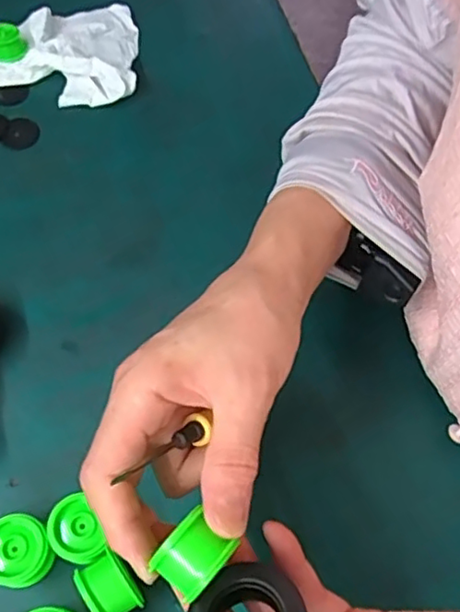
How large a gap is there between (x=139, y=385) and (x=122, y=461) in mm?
31

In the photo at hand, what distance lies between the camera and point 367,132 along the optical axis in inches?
13.70

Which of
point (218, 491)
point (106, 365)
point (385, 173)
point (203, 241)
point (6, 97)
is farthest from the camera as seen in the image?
point (6, 97)

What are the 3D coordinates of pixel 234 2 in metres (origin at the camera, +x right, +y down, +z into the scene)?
(0.004, -0.249, 0.531)

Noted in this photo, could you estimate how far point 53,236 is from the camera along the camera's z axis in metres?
0.426

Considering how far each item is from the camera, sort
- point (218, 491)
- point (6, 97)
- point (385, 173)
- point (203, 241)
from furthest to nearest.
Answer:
point (6, 97), point (203, 241), point (385, 173), point (218, 491)

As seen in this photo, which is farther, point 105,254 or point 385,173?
point 105,254

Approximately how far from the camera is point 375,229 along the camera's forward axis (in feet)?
1.102

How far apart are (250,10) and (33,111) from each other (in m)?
0.195

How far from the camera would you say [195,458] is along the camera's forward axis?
28.6 centimetres

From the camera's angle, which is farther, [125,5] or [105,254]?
[125,5]

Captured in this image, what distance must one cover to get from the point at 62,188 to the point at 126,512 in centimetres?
26.6

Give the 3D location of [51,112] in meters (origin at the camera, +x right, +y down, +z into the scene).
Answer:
(-0.130, -0.140, 0.470)

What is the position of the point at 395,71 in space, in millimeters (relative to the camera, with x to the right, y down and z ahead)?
(93, -132, 359)

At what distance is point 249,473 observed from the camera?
25.0 cm

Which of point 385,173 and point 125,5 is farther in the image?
point 125,5

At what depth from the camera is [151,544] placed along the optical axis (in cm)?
25.1

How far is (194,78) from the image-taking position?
0.489 metres

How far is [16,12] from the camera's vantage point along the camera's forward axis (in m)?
0.499

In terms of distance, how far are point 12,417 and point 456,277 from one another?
254 mm

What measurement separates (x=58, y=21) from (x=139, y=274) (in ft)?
0.767

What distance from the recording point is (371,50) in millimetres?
369

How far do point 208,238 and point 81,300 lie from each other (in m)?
0.093
